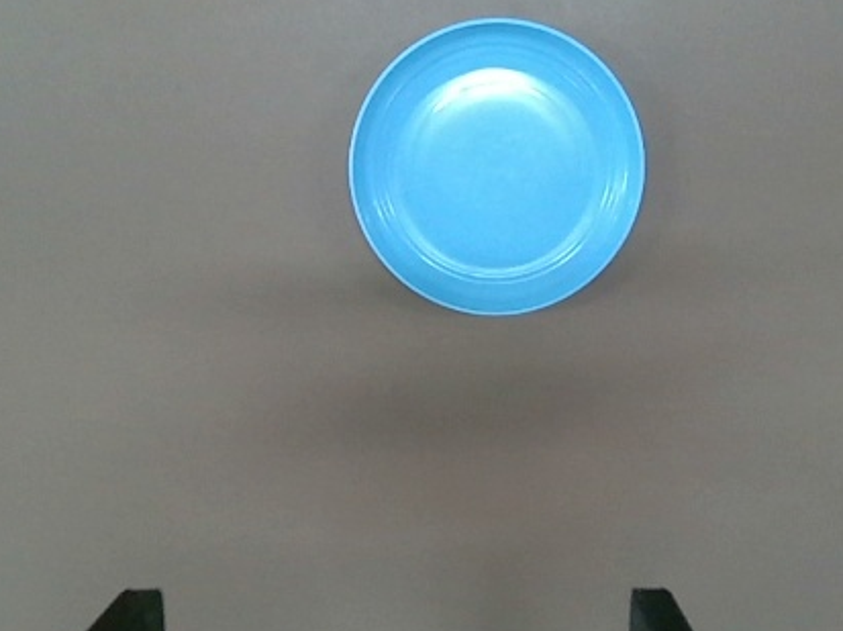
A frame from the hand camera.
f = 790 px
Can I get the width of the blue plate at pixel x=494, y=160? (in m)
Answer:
0.196
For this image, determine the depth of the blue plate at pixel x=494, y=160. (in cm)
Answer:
54.5
